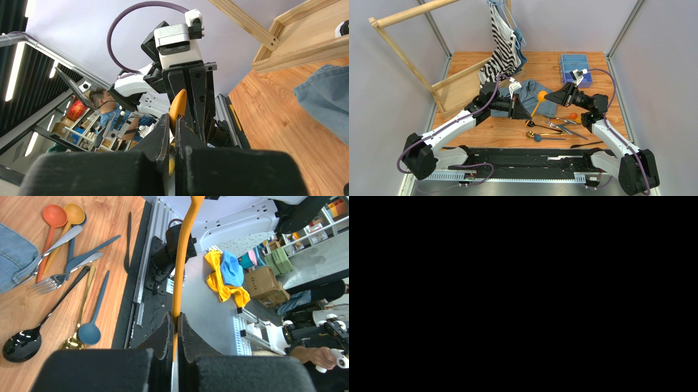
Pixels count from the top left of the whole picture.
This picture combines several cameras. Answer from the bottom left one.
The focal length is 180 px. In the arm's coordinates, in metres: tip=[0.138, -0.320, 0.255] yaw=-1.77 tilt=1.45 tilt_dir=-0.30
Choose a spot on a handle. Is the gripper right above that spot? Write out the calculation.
Handle: pixel (182, 257)
Where the gripper would land: (81, 359)
Gap right in the image: about -0.030 m, ignoring height (the point only appears right of the landing spot because of the viewpoint)
Gap up in the image: about 0.022 m
Image right, in the arm's axes = (cos(yaw), sin(yaw)) = (cos(-1.77), sin(-1.77)) = (-0.198, -0.980)
Image up, in the arm's axes = (-sin(yaw), cos(yaw)) = (0.980, -0.198)
Move = gap right * image right + gap up * image up = -0.030 * (-0.198, -0.980) + 0.022 * (0.980, -0.198) = (0.028, 0.025) m
New position = tip + move = (0.138, -0.320) + (0.028, 0.025) = (0.166, -0.295) m
Length of the move = sqrt(0.028^2 + 0.025^2) = 0.038 m
Lined up (within 0.02 m)? 0.038 >= 0.02, so no
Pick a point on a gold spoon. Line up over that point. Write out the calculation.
Gold spoon: pixel (72, 343)
Where the gripper would land: (81, 359)
Gap right in the image: about -0.025 m
Gap up in the image: about 0.021 m
Image right, in the arm's axes = (cos(yaw), sin(yaw)) = (cos(-1.77), sin(-1.77)) = (-0.198, -0.980)
Image up, in the arm's axes = (-sin(yaw), cos(yaw)) = (0.980, -0.198)
Move = gap right * image right + gap up * image up = -0.025 * (-0.198, -0.980) + 0.021 * (0.980, -0.198) = (0.026, 0.020) m
New position = tip + move = (0.138, -0.320) + (0.026, 0.020) = (0.164, -0.300) m
Length of the move = sqrt(0.026^2 + 0.020^2) = 0.033 m
Already lined up (within 0.02 m)? 0.033 >= 0.02, so no
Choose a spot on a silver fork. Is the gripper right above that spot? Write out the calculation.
Silver fork: pixel (50, 282)
Where the gripper would land: (81, 359)
Gap right in the image: about -0.089 m
Gap up in the image: about 0.118 m
Image right, in the arm's axes = (cos(yaw), sin(yaw)) = (cos(-1.77), sin(-1.77)) = (-0.198, -0.980)
Image up, in the arm's axes = (-sin(yaw), cos(yaw)) = (0.980, -0.198)
Move = gap right * image right + gap up * image up = -0.089 * (-0.198, -0.980) + 0.118 * (0.980, -0.198) = (0.133, 0.064) m
New position = tip + move = (0.138, -0.320) + (0.133, 0.064) = (0.271, -0.256) m
Length of the move = sqrt(0.133^2 + 0.064^2) = 0.148 m
Lined up (within 0.02 m)? 0.148 >= 0.02, so no
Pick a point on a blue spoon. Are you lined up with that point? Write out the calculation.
Blue spoon: pixel (89, 333)
Where the gripper would land: (81, 359)
Gap right in the image: about -0.002 m
Gap up in the image: about 0.044 m
Image right, in the arm's axes = (cos(yaw), sin(yaw)) = (cos(-1.77), sin(-1.77)) = (-0.198, -0.980)
Image up, in the arm's axes = (-sin(yaw), cos(yaw)) = (0.980, -0.198)
Move = gap right * image right + gap up * image up = -0.002 * (-0.198, -0.980) + 0.044 * (0.980, -0.198) = (0.044, -0.007) m
New position = tip + move = (0.138, -0.320) + (0.044, -0.007) = (0.182, -0.327) m
Length of the move = sqrt(0.044^2 + (-0.007)^2) = 0.045 m
Lined up (within 0.02 m)? 0.045 >= 0.02, so no
